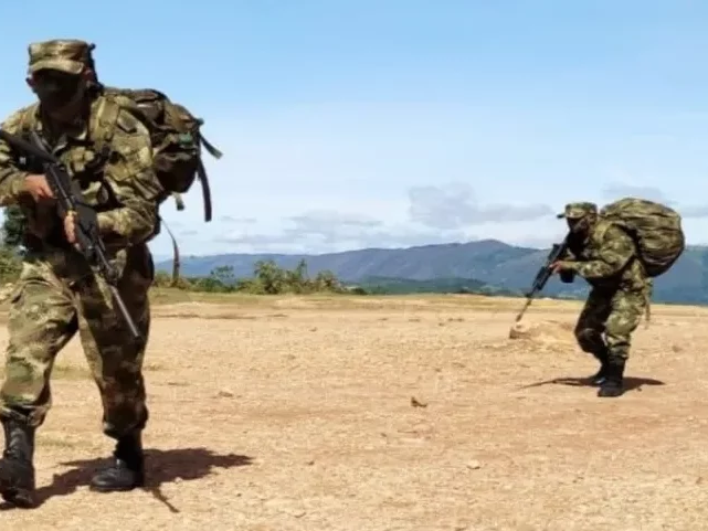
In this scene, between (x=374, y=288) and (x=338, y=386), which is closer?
(x=338, y=386)

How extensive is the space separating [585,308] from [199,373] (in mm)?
4527

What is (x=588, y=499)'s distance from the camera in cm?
673

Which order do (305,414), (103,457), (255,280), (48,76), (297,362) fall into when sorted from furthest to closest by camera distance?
(255,280)
(297,362)
(305,414)
(103,457)
(48,76)

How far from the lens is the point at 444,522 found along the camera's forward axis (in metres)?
6.15

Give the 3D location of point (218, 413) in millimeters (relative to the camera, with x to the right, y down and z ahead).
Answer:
(-1180, 1286, 10559)

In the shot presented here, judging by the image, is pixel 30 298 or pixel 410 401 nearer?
pixel 30 298

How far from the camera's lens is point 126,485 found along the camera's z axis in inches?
262

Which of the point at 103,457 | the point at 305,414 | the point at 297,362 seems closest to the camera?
the point at 103,457

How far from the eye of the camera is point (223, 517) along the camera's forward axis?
240 inches

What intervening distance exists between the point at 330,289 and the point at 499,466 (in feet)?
136

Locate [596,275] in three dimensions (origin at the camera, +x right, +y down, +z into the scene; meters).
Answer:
(2.47, 0.10, 12.42)

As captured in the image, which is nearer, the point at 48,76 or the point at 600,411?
the point at 48,76

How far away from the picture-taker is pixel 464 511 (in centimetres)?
642

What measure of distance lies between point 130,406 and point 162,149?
4.60 ft

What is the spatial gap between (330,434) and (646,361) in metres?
8.33

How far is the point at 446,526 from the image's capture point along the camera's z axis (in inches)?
239

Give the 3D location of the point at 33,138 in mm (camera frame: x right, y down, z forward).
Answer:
(-1629, -646, 6164)

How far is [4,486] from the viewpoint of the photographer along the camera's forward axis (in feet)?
19.5

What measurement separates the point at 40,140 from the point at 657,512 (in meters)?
3.74

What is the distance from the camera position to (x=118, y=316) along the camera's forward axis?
246 inches

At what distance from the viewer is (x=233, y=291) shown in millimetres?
46457

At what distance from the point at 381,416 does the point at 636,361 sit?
7117 millimetres
